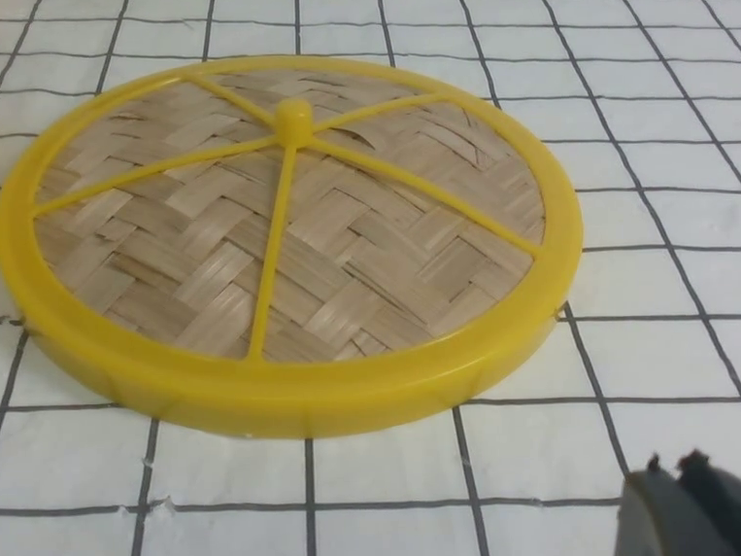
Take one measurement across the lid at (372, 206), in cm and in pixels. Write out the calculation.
Physical span: about 20.5 cm
Edges: (29, 233), (571, 191)
Apparent span = sqrt((571 - 29)^2 + (233 - 191)^2) = 544 px
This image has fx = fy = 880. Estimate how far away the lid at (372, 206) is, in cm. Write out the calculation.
Depth = focal length * physical span / apparent span = 880 * 20.5 / 544 = 33.2 cm
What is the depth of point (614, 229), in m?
0.353
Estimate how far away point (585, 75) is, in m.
0.447
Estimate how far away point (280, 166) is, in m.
0.322
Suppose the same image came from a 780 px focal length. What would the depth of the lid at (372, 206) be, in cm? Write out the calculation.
Depth = focal length * physical span / apparent span = 780 * 20.5 / 544 = 29.4 cm
